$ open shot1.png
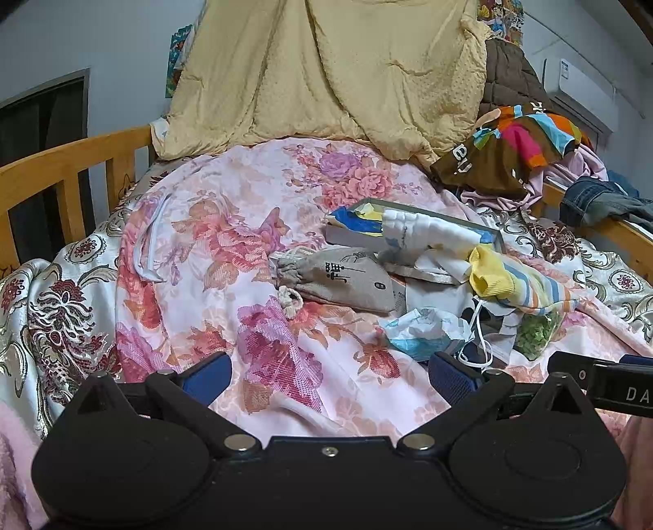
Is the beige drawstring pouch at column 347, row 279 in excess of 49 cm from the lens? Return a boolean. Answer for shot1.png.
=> false
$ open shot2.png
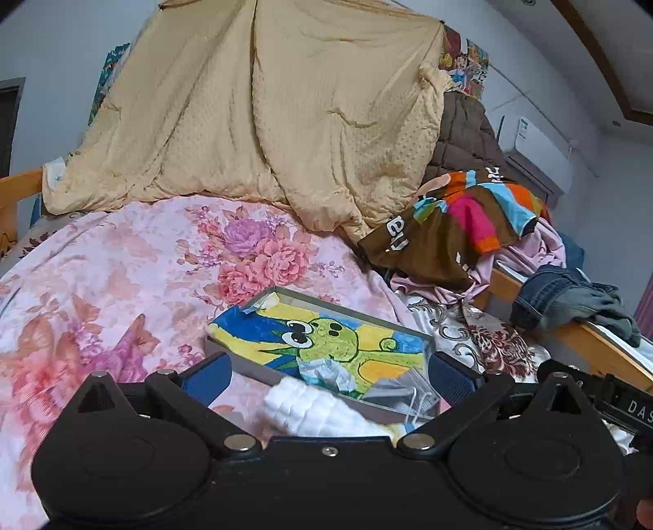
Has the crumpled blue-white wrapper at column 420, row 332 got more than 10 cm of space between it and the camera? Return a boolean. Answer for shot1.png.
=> true
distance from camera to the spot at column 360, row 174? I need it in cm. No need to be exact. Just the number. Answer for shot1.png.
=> 87
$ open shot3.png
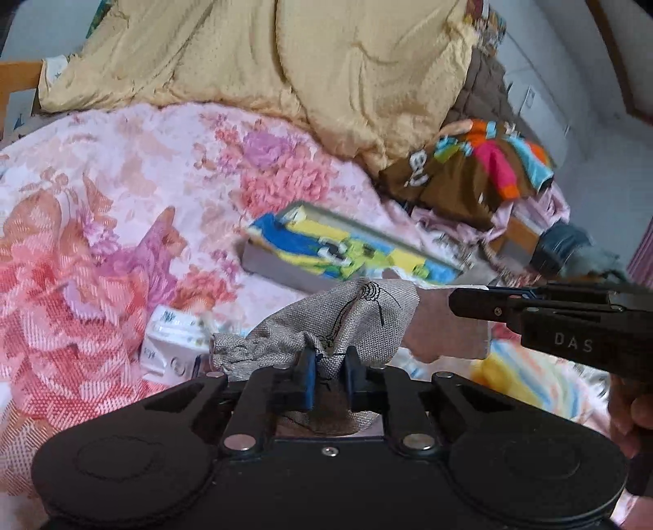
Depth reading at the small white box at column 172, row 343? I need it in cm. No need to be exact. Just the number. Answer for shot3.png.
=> 17
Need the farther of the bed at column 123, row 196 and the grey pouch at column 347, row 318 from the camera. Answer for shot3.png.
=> bed
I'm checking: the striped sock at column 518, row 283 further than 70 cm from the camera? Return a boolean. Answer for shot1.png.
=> false
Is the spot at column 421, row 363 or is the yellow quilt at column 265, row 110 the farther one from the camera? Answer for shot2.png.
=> yellow quilt at column 265, row 110
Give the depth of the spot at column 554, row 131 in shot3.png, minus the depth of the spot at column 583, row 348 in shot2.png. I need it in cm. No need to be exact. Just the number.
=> 100
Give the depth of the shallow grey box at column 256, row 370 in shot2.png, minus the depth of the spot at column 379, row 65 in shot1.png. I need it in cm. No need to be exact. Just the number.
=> -61
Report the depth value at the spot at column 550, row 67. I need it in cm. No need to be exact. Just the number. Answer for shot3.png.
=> 132
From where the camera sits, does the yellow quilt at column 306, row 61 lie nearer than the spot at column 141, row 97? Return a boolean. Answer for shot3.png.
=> false
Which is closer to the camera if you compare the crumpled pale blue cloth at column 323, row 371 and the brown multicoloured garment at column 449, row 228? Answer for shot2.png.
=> crumpled pale blue cloth
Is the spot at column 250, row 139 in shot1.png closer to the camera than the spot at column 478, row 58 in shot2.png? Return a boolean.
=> true
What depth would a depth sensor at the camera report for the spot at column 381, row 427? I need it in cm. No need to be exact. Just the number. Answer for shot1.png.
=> 22
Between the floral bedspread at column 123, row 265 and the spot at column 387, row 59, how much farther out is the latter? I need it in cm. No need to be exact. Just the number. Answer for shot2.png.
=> 57
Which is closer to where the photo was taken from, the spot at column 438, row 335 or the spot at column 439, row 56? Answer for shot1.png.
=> spot at column 438, row 335
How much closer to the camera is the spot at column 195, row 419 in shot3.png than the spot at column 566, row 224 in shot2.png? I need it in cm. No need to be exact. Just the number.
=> 195
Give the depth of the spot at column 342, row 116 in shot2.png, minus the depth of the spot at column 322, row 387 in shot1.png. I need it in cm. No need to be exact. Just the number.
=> 77
